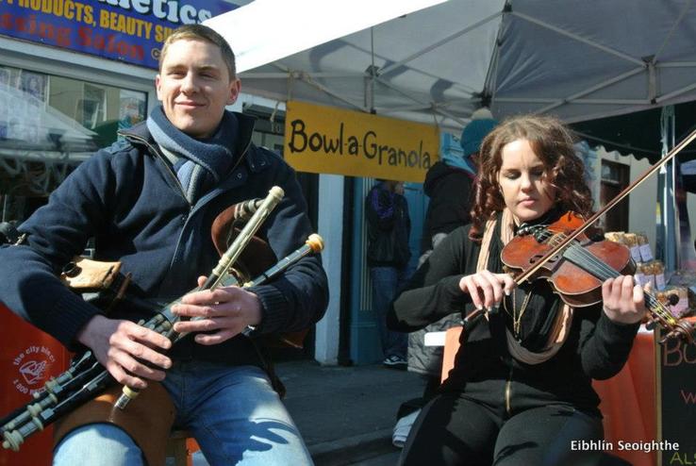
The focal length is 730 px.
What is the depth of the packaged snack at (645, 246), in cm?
377.7
